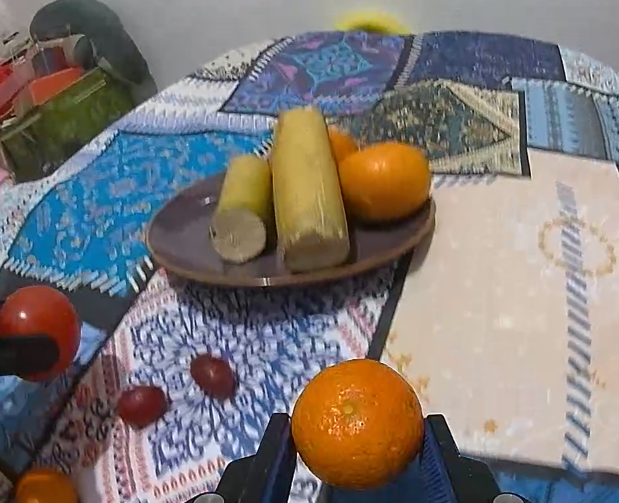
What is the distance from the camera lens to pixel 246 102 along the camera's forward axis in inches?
19.86

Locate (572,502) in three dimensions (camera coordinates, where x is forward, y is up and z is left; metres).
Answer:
(0.119, -0.099, -0.108)

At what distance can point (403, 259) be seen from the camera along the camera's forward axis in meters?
0.24

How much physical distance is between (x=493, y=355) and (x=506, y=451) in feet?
0.16

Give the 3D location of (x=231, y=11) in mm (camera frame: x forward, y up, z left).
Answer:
(1273, 870, 294)

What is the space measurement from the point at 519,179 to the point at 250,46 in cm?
48.0

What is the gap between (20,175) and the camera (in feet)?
4.63

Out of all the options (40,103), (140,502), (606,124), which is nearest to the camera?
(140,502)

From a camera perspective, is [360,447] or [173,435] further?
[173,435]

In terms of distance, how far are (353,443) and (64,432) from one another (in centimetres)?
19.5

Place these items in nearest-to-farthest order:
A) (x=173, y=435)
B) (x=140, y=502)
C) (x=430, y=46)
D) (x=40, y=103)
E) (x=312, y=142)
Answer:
(x=140, y=502) → (x=173, y=435) → (x=312, y=142) → (x=430, y=46) → (x=40, y=103)

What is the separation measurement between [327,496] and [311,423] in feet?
0.25

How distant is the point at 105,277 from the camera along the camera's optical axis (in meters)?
0.29

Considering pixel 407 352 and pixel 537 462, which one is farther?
pixel 407 352

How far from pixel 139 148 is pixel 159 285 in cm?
27.6

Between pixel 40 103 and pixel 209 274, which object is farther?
pixel 40 103

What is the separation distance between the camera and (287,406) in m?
0.18

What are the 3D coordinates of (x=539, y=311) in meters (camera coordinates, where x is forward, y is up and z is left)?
(0.192, -0.028, -0.122)

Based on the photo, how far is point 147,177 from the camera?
15.70 inches

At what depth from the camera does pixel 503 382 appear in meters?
0.17

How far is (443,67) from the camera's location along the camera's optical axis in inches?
17.86

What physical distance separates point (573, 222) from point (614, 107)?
0.851ft

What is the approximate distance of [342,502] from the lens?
0.477 feet
